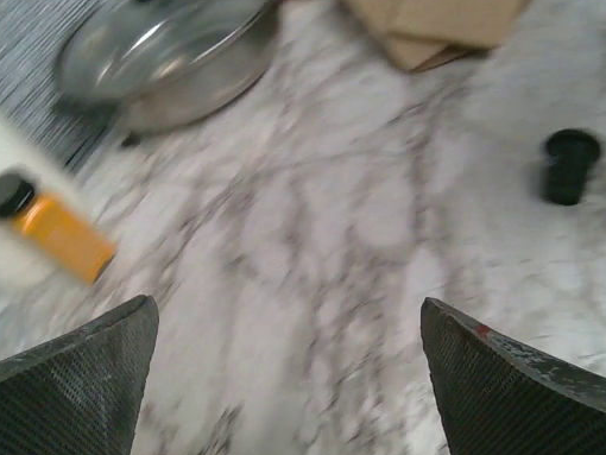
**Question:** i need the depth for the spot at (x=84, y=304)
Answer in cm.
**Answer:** 38.6

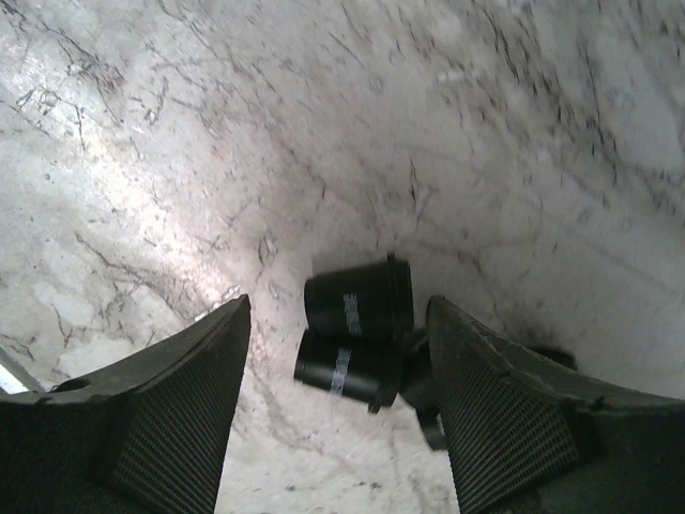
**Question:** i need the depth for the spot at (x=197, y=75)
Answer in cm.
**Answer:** 16.2

